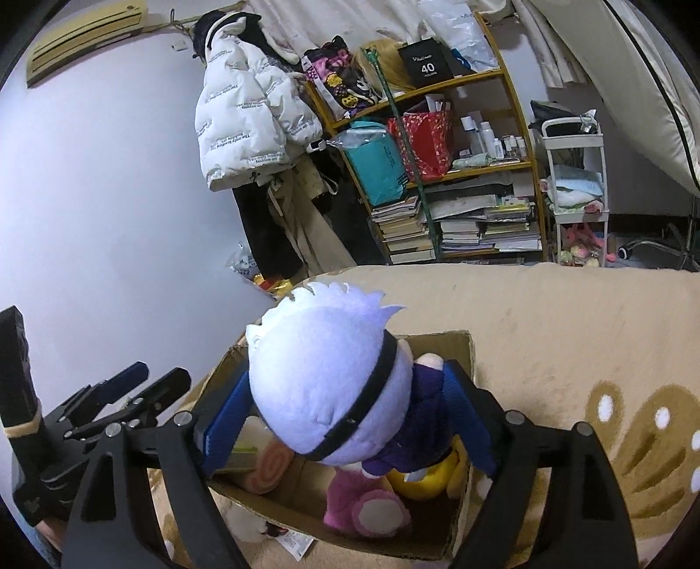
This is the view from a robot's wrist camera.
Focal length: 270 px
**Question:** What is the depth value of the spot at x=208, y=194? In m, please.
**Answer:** 1.101 m

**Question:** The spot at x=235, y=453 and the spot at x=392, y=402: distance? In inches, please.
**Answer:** 7.1 in

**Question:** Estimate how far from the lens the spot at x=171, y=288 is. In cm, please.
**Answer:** 101.0 cm

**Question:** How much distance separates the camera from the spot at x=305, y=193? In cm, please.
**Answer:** 106.2 cm

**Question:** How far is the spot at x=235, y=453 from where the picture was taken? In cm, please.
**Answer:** 18.6 cm

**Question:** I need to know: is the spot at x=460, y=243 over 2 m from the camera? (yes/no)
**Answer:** no

